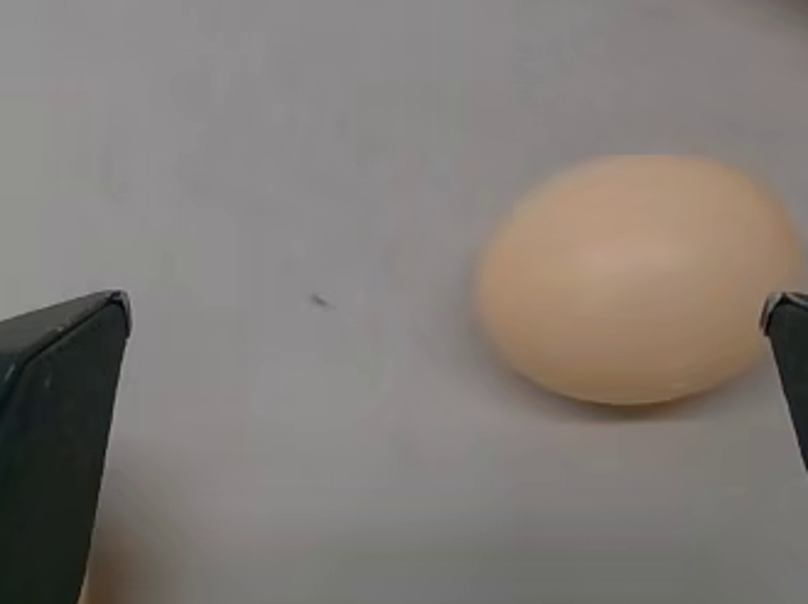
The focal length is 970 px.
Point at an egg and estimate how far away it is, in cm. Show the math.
Pixel: (627, 278)
Endpoints: (477, 281), (799, 281)
Span in pixels = 799 - 477 = 322 px
Real span ~ 5.0 cm
Depth = focal length * real span / span in pixels = 970 * 5.0 / 322 = 15.1 cm
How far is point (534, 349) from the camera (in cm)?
15.1
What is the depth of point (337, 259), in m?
0.182
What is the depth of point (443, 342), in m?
0.169
